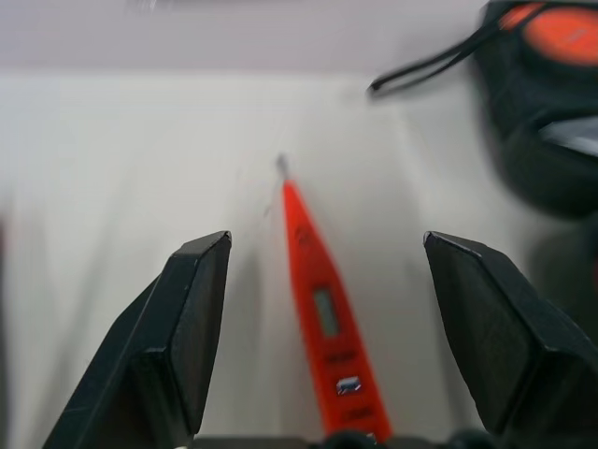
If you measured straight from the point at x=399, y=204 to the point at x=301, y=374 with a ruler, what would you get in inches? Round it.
I get 3 in.
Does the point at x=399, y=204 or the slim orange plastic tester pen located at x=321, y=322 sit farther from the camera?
The point at x=399, y=204 is farther.
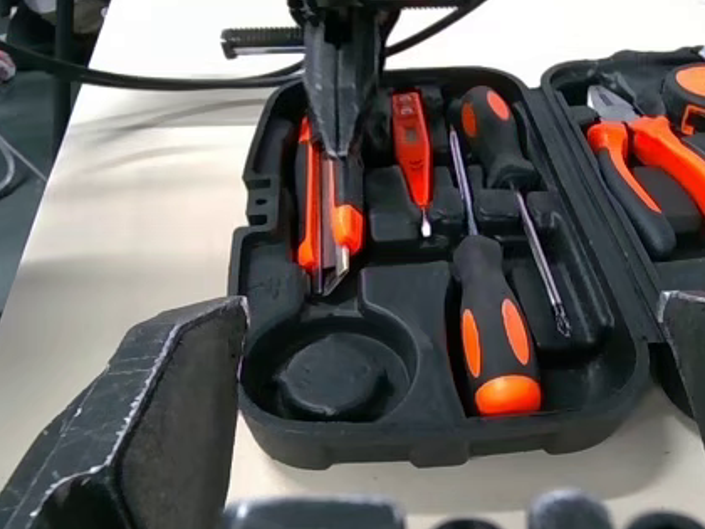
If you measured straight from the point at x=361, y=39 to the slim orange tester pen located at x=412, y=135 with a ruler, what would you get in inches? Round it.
I get 2 in.
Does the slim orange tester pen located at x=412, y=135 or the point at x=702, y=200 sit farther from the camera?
The slim orange tester pen located at x=412, y=135 is farther.
